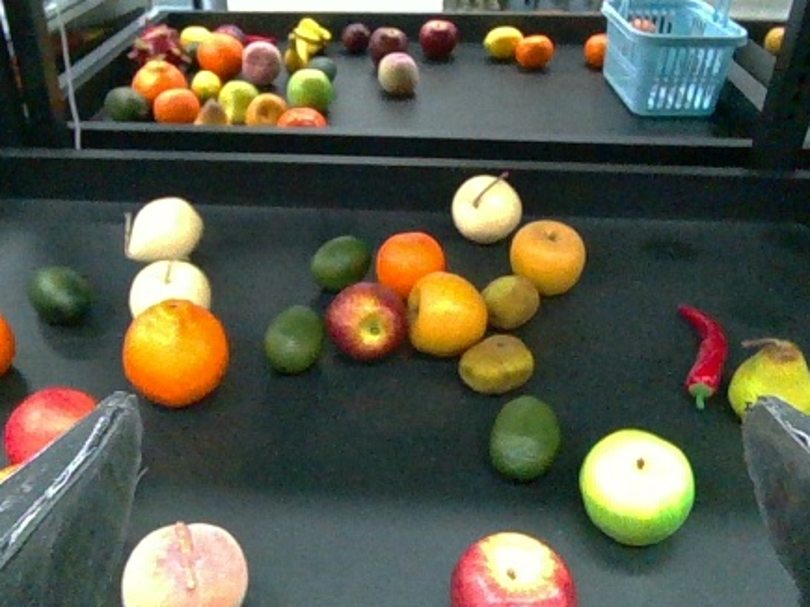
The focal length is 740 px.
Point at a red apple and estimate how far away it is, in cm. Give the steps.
Location: (514, 600)
Endpoints: (451, 604), (576, 604)
Size in the image = 576 − 451 = 125 px
Real size ≈ 8.1 cm
Distance = focal length × real size / size in the image = 740 × 8.1 / 125 = 48.0 cm
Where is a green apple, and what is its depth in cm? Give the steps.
Location: (635, 485)
Endpoints: (637, 429), (637, 546)
Size in the image = 546 − 429 = 117 px
Real size ≈ 8.9 cm
Distance = focal length × real size / size in the image = 740 × 8.9 / 117 = 56.3 cm
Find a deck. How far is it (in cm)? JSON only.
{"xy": [341, 488], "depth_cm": 62.4}
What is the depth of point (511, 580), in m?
0.482
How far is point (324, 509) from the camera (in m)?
0.607
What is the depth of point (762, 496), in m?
0.097
